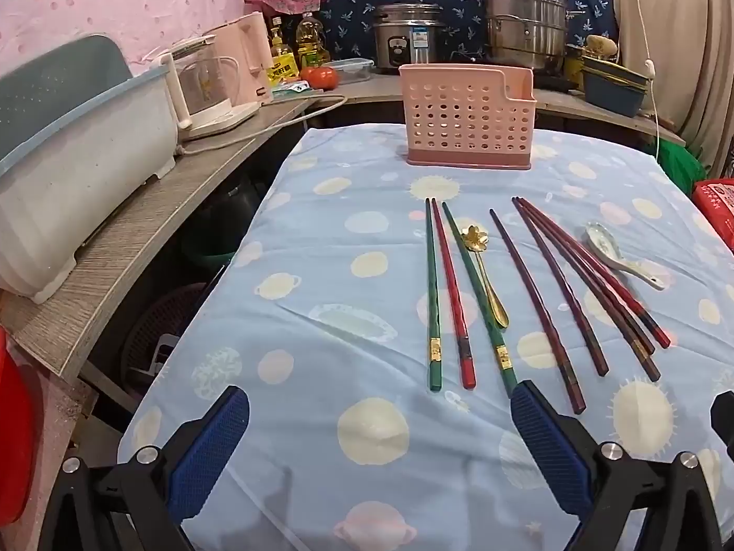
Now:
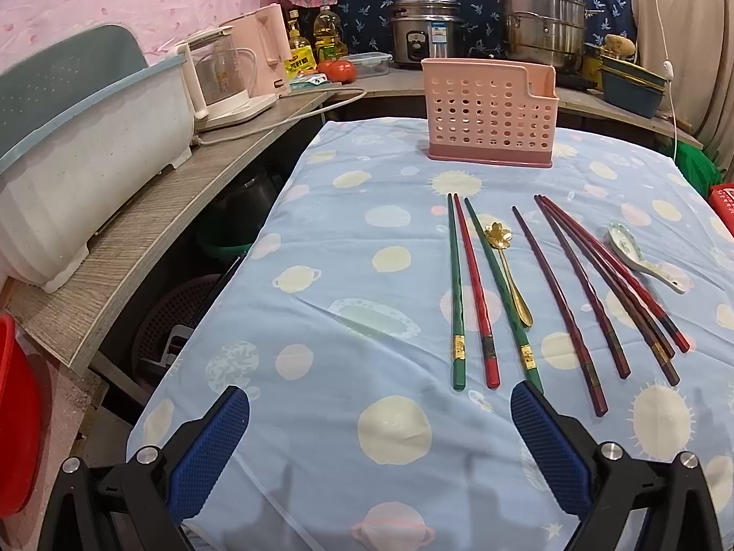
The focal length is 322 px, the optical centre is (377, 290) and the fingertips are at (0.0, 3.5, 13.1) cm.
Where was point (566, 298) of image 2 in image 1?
[543, 298]
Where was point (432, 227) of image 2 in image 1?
[410, 232]
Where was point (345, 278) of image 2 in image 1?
[325, 284]
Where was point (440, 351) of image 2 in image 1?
[417, 353]
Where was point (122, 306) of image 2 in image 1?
[110, 315]
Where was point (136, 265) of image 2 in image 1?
[123, 274]
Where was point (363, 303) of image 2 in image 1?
[342, 308]
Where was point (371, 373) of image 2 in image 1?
[350, 376]
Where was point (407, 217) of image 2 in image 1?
[386, 222]
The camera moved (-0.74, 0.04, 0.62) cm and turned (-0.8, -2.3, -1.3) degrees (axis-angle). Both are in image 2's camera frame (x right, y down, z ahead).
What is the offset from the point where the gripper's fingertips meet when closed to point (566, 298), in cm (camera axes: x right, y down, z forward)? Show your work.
Match in image 1: (543, 298)
Lens distortion: too large to triangulate
Estimated depth ~ 23.5 cm
Right of the camera ~ 15.8 cm
Down from the camera ~ 0.6 cm
Offset = (right, down, depth) - fingertips = (15.8, 0.6, 23.5) - (0.0, 3.5, 13.1) = (15.8, -2.9, 10.4) cm
Between the fingers? no
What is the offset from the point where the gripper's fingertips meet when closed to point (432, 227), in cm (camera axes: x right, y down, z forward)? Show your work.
Match in image 1: (410, 232)
Lens distortion: small
Corrected for the turn = (410, 232) rotated by (0.8, 2.3, 1.3) degrees = (425, 228)
Disparity in x = 425 - 432 = -7 px, too small to triangulate
Estimated depth ~ 31.9 cm
Right of the camera ~ 5.6 cm
Down from the camera ~ -6.4 cm
Offset = (right, down, depth) - fingertips = (5.6, -6.4, 31.9) - (0.0, 3.5, 13.1) = (5.6, -9.9, 18.8) cm
Between the fingers? no
